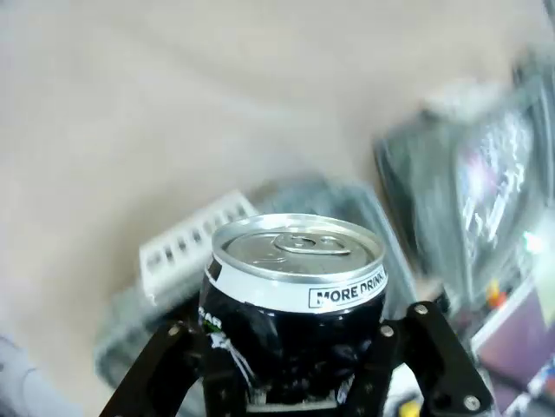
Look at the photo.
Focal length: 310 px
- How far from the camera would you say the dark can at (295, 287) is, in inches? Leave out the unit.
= 3.7
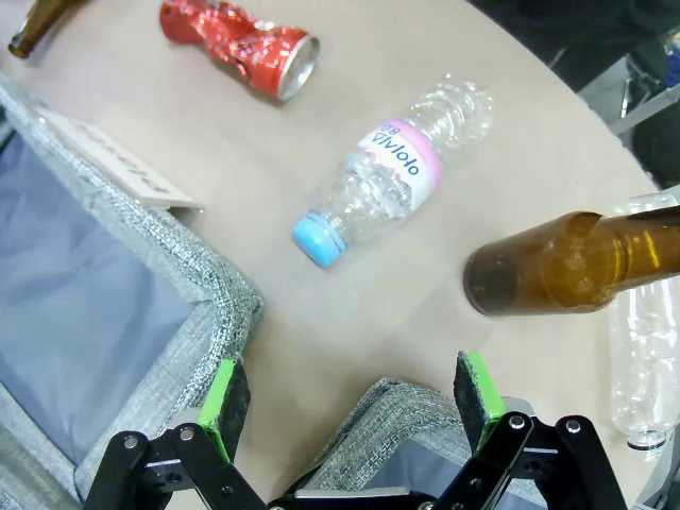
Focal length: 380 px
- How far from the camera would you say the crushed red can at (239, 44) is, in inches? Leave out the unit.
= 8.9
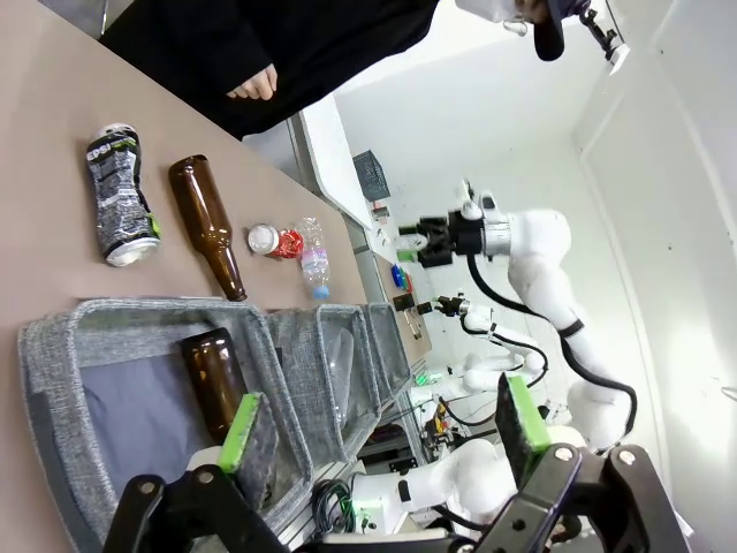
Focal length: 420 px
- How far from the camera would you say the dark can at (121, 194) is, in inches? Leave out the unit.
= 13.3
